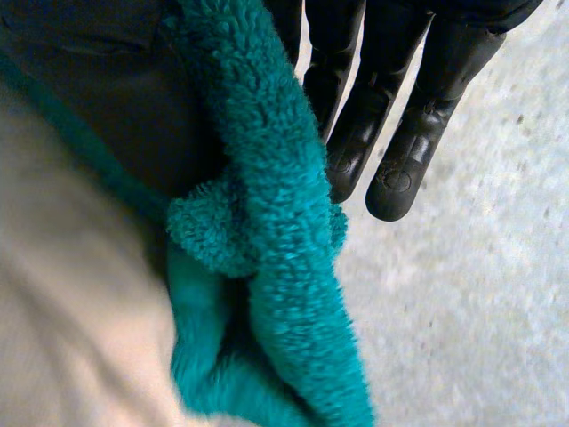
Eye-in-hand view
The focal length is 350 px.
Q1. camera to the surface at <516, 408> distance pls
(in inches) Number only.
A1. 22.8

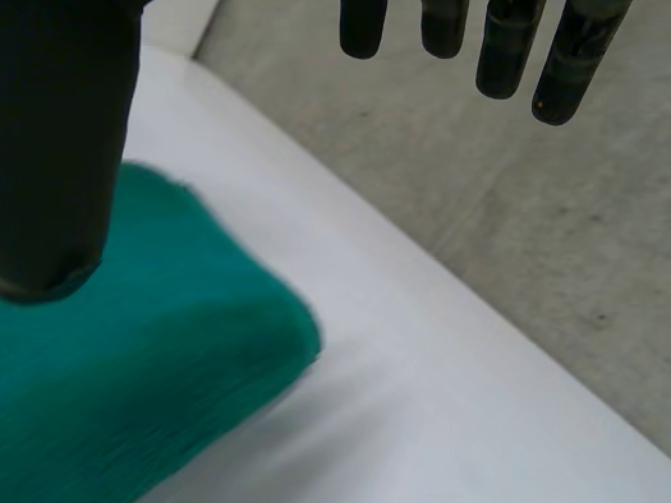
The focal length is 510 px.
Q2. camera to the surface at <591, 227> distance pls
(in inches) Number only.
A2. 23.4

